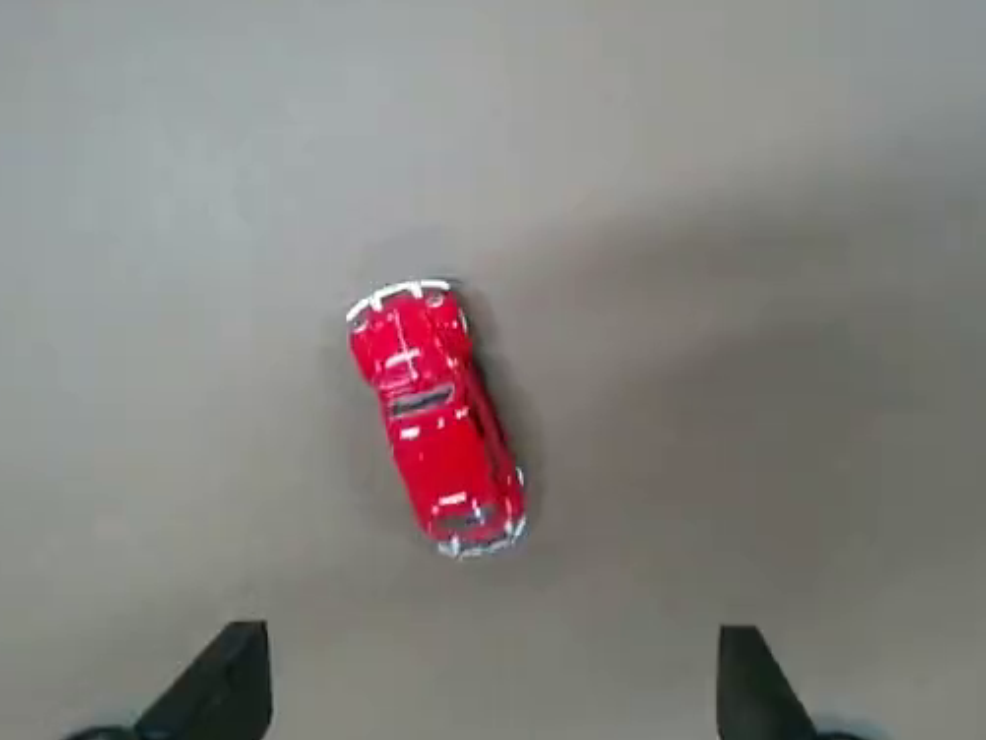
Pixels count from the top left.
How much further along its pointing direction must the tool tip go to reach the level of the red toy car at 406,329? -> It's 0.143 meters.
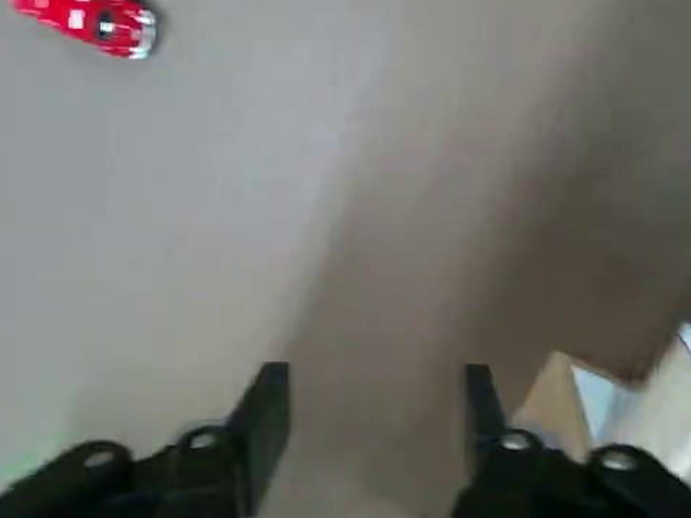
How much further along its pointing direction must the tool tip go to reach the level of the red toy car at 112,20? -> It's 0.269 meters.
